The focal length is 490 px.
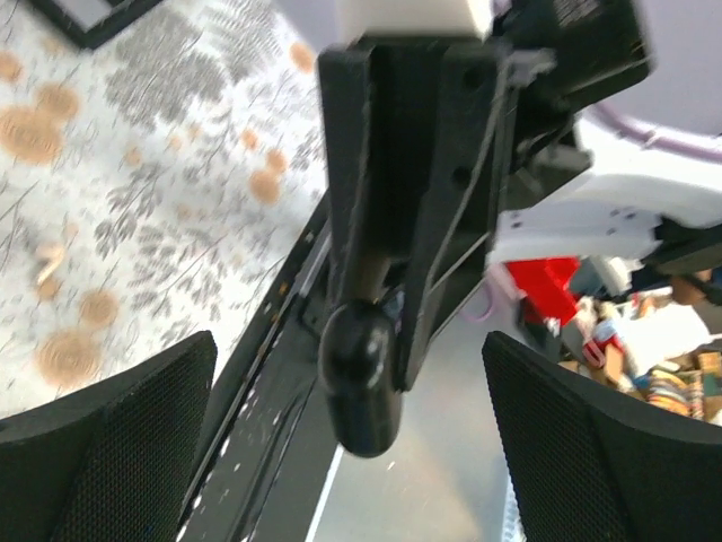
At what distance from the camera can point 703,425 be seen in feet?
0.256

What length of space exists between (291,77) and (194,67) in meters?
0.142

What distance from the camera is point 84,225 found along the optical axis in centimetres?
37.8

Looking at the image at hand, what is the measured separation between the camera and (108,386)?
96 millimetres

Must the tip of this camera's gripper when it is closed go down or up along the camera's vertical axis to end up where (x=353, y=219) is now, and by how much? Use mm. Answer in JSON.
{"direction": "up", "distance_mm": 40}

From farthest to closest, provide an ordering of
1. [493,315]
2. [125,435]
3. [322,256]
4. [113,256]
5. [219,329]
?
[493,315] > [322,256] > [219,329] > [113,256] > [125,435]

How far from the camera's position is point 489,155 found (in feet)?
0.616

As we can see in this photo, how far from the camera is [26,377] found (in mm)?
324

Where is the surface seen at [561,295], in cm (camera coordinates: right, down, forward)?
(37.1, 4.5, 89.9)

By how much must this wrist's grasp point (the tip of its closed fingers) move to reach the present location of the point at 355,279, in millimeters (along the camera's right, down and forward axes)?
(1, -17, 38)

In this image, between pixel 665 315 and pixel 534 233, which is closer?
pixel 534 233

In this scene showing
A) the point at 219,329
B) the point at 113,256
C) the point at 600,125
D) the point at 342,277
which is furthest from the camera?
the point at 219,329

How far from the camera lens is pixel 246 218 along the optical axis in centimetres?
49.9

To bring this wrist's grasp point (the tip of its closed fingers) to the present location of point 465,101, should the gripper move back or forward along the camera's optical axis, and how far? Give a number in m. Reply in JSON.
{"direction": "forward", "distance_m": 0.019}

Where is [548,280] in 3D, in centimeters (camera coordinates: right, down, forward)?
(34.3, 1.8, 88.5)

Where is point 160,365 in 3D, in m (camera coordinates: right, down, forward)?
(-0.046, 0.021, 0.110)

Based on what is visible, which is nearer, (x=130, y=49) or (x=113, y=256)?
(x=113, y=256)

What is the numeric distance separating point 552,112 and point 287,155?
0.357 metres

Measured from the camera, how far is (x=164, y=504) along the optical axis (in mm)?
107

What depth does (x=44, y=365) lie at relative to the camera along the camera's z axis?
33.4cm

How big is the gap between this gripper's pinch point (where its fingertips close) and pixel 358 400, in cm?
2.5

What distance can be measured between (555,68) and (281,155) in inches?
14.90

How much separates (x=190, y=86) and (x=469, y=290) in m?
0.403

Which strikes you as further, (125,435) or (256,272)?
(256,272)

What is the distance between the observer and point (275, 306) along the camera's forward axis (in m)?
0.499

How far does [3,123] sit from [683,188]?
1.651 feet

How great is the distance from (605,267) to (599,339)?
7.016 feet
